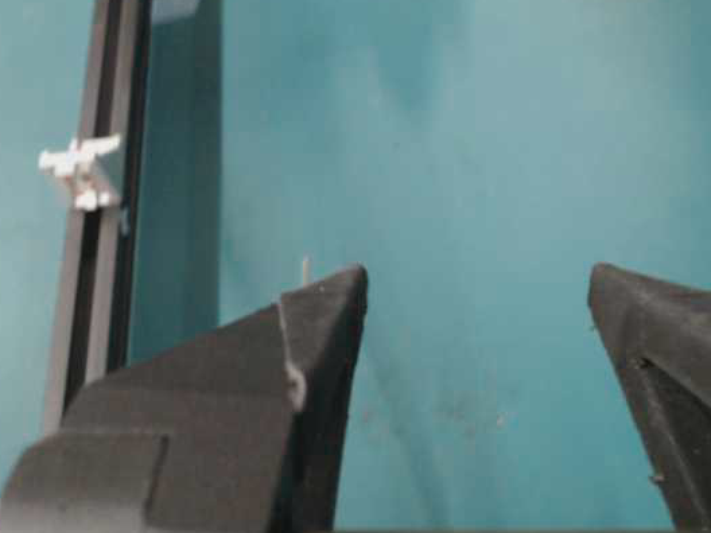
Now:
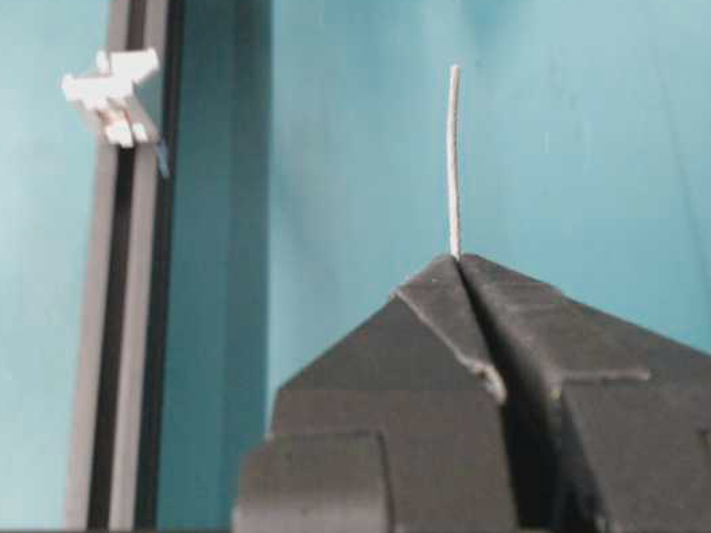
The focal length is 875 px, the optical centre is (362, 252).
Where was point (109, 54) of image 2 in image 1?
[80, 140]
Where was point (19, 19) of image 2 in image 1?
[6, 122]
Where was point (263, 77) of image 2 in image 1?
[214, 160]
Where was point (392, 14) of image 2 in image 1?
[324, 104]
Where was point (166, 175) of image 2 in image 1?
[126, 233]
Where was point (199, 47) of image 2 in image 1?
[160, 138]
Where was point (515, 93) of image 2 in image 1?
[429, 163]
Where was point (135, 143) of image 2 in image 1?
[99, 206]
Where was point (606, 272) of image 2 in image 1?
[511, 306]
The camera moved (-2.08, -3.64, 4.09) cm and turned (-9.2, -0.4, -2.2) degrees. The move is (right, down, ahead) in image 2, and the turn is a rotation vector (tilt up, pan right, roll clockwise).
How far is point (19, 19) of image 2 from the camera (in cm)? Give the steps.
Same point in image 1: (6, 122)
Lens distortion: small
Corrected for the turn = (6, 122) rotated by (9.2, 0.4, 2.2) degrees = (8, -40)
Parallax in y = -40 - 19 = -59 px
Pixels from centre = -40 - 252 = -292 px
Depth = (focal length × move down - pixels from centre × move ahead) / parallax = (875 × (-3.64) - (-292) × 4.09) / (-59) = (-3185 - (-1194.28)) / (-59) = -1990.72 / (-59) = 33.7 cm
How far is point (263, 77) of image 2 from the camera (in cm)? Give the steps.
Same point in image 1: (214, 160)
Lens distortion: small
Corrected for the turn = (214, 160) rotated by (9.2, 0.4, 2.2) degrees = (222, 9)
Parallax in y = 9 - 77 = -68 px
Pixels from centre = 9 - 252 = -243 px
Depth = (focal length × move down - pixels from centre × move ahead) / parallax = (875 × (-3.64) - (-243) × 4.09) / (-68) = (-3185 - (-993.87)) / (-68) = -2191.13 / (-68) = 32.2 cm
